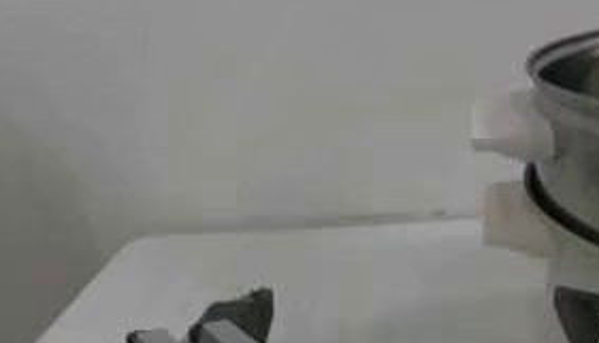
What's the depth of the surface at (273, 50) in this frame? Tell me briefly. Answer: Depth: 71.7 cm.
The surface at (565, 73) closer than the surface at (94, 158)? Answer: Yes
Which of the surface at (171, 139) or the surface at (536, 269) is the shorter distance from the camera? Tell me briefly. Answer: The surface at (536, 269).
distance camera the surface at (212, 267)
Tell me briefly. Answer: The surface at (212, 267) sits about 70.9 cm away.
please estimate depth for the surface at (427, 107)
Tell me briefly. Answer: Around 70.8 cm.
